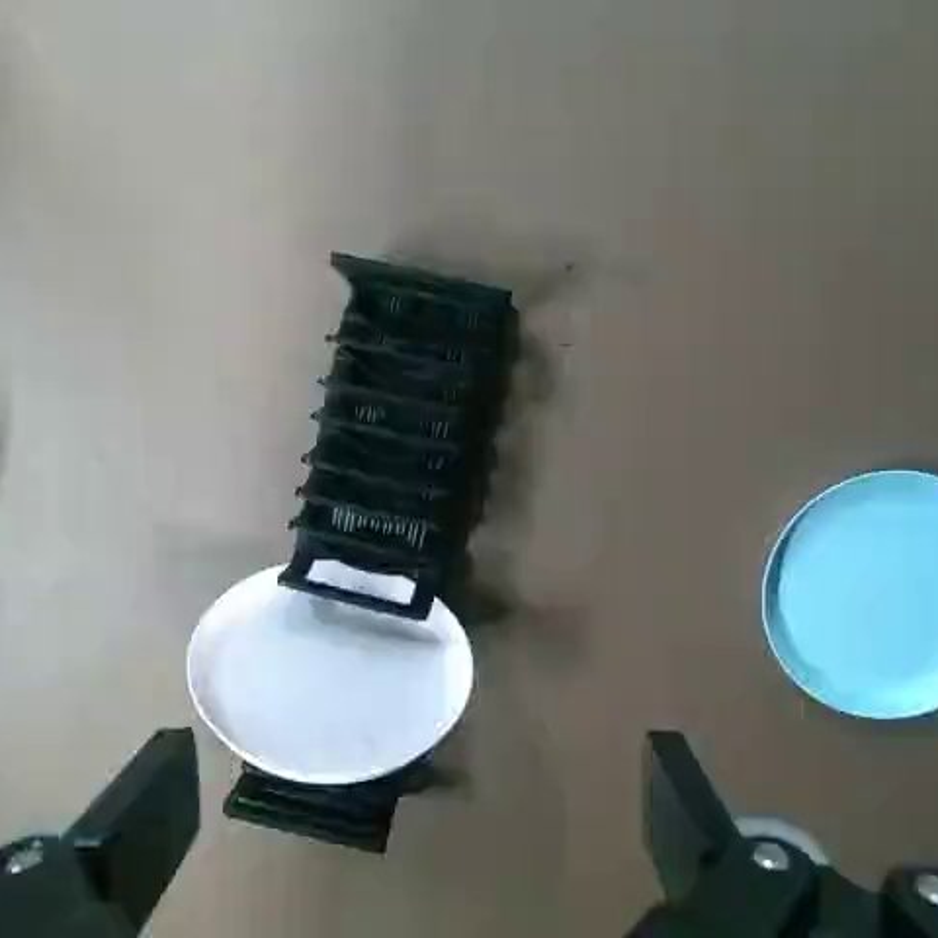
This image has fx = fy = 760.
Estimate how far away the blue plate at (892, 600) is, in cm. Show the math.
Actual size ≈ 18.5 cm
Edges: (893, 471), (893, 718)
Apparent size = 718 - 471 = 247 px
Distance = focal length × actual size / apparent size = 760 × 18.5 / 247 = 56.9 cm
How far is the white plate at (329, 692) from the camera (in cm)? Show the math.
Actual size ≈ 17.9 cm
Edges: (187, 651), (462, 712)
Apparent size = √((462 - 187)² + (712 - 651)²) = 282 px
Distance = focal length × actual size / apparent size = 760 × 17.9 / 282 = 48.2 cm
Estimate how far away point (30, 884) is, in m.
0.09
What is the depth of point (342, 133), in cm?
55.2
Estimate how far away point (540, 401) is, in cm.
56.4
